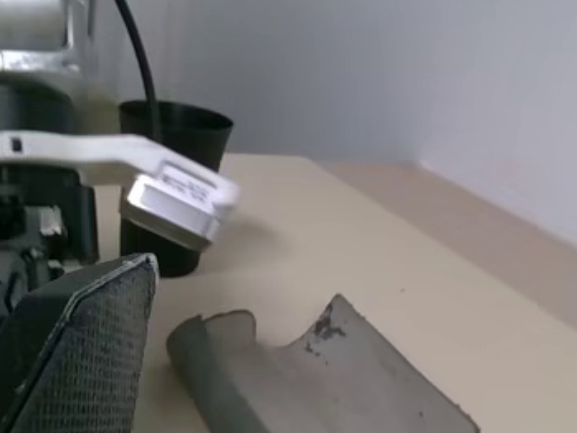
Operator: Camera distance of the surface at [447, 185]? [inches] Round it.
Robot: 34 in
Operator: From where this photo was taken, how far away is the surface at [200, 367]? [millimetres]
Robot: 339 mm
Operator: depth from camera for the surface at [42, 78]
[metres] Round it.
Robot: 0.25 m
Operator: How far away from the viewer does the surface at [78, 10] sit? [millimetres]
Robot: 271 mm
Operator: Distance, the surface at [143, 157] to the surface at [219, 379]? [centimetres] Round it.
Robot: 13 cm
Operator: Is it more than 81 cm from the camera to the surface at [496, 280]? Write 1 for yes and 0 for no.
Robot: 0
